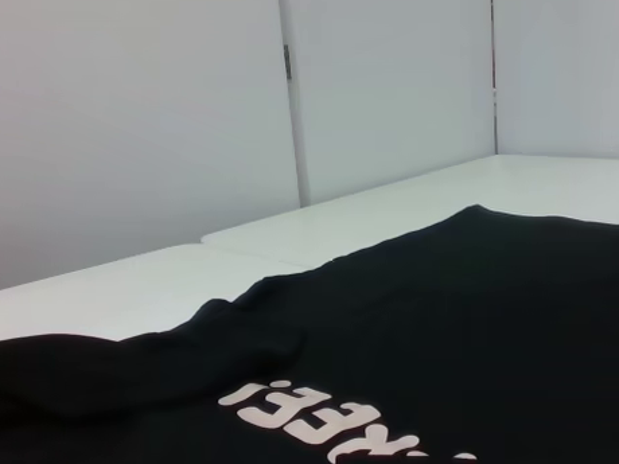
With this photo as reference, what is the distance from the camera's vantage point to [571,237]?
809 millimetres

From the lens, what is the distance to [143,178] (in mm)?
1008

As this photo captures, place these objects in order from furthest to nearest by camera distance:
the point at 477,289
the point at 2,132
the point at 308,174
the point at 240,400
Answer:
the point at 308,174 → the point at 2,132 → the point at 477,289 → the point at 240,400

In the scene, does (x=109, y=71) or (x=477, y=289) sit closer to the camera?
(x=477, y=289)

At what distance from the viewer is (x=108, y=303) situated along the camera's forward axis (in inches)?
30.30

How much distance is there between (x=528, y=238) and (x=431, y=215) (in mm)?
181

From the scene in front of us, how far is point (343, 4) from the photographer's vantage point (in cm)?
111.6

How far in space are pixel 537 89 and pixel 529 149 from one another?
0.327 feet

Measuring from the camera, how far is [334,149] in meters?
1.151

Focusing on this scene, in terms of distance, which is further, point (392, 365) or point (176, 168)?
point (176, 168)

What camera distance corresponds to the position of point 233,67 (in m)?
1.042

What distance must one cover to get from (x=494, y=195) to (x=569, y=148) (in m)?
0.258

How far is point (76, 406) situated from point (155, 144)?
538mm

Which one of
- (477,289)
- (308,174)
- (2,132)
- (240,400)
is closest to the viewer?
(240,400)

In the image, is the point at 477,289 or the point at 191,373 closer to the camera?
the point at 191,373

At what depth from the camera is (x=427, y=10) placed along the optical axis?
3.947 feet

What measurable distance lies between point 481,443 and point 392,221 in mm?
568

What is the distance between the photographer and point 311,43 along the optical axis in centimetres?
109.8

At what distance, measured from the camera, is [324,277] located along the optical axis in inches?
30.10

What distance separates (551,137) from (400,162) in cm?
24.8

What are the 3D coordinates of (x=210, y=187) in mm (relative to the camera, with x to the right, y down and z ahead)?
(-127, -57, 1055)

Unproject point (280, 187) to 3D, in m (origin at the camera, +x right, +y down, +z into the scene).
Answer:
(-0.039, -0.061, 1.112)

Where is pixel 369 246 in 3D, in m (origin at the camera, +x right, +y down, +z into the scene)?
(0.064, 0.016, 0.866)
